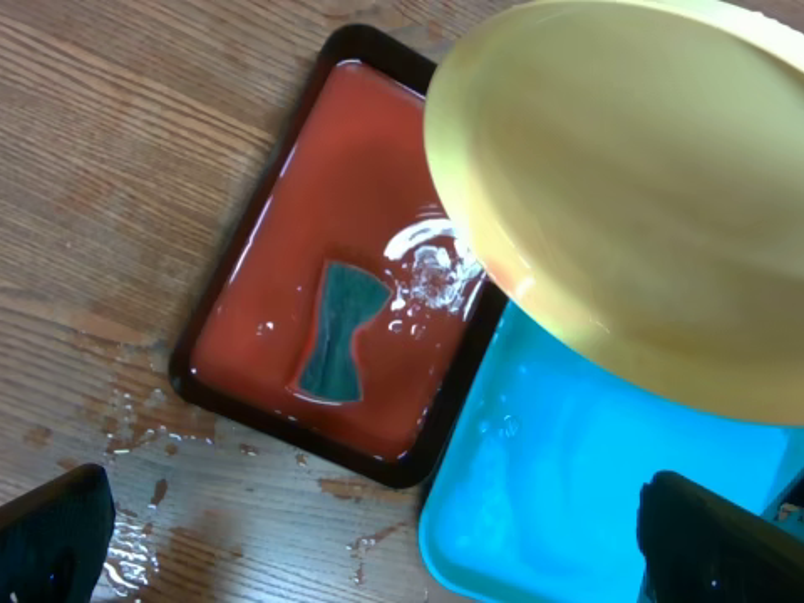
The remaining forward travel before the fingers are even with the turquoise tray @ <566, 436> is 26.3 cm.
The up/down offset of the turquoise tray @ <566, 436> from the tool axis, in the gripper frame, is 20.6 cm down.
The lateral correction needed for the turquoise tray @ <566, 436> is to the right.
